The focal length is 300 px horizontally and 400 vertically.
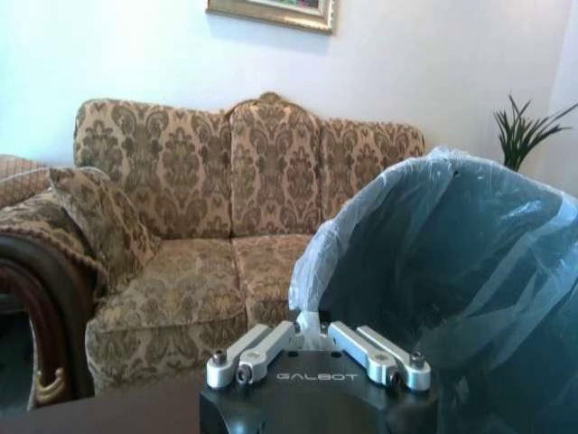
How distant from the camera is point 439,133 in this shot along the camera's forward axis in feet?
7.710

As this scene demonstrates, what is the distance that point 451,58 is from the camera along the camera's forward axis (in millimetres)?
2266

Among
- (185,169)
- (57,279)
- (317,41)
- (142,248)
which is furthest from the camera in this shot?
(317,41)

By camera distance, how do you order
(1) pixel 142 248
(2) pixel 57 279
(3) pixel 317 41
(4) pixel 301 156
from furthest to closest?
(3) pixel 317 41
(4) pixel 301 156
(1) pixel 142 248
(2) pixel 57 279

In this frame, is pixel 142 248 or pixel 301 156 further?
pixel 301 156

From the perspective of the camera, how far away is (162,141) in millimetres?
1514

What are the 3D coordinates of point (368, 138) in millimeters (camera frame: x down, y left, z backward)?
(-380, -480, -1858)

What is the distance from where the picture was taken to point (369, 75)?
2100mm

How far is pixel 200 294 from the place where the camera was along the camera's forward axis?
1.107 metres

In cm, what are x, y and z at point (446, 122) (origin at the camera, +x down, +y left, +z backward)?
(-58.1, -124.3, -235.1)

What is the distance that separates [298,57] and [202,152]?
2.717ft

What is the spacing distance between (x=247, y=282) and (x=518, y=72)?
8.894 ft

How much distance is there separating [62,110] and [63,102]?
0.111 feet

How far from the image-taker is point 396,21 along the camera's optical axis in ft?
6.849

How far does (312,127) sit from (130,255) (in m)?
1.103

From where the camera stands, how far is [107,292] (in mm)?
1067

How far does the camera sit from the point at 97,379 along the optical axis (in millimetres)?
991

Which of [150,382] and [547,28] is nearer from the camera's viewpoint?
[150,382]

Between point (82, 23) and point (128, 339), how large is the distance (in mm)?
1367

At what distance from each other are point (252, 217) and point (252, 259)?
0.322 meters

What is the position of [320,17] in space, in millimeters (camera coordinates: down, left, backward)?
(-988, -184, -1920)

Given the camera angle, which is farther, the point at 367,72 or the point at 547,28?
the point at 547,28

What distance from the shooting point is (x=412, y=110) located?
2.245 meters
